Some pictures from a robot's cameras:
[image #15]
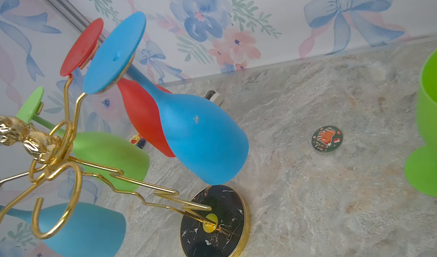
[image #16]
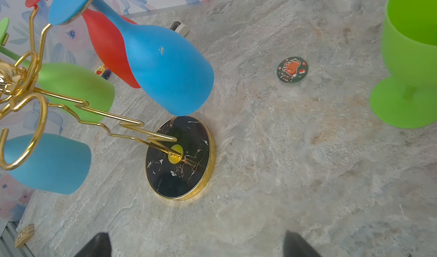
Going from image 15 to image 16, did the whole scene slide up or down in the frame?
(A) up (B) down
A

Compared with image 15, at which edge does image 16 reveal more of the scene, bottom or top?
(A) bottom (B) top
A

